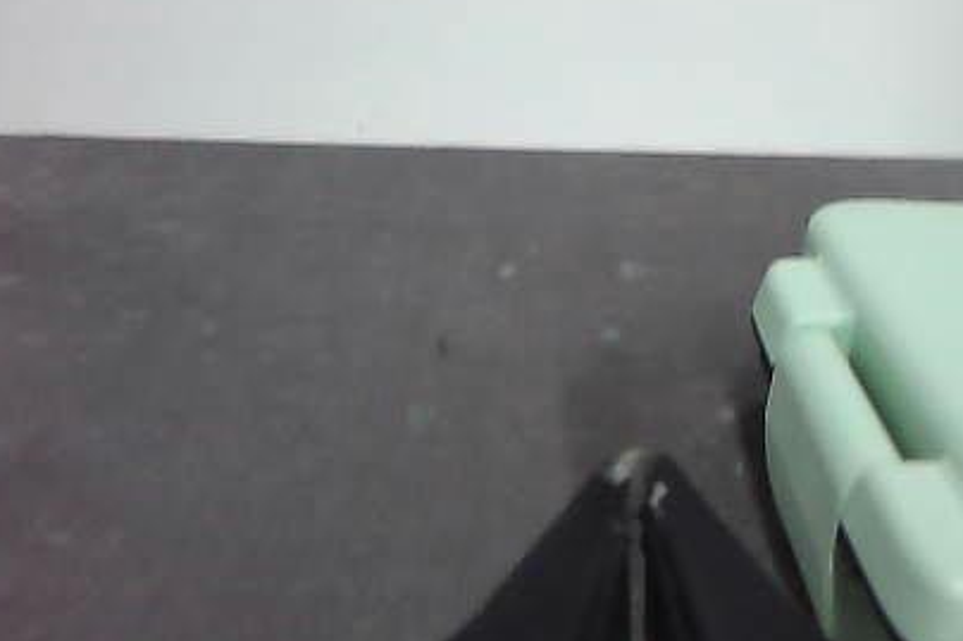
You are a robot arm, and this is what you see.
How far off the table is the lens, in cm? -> ~23.6 cm
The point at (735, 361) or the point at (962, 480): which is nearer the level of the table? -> the point at (735, 361)
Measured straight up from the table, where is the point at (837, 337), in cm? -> ~7.2 cm
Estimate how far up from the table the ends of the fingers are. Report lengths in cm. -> ~16.1 cm
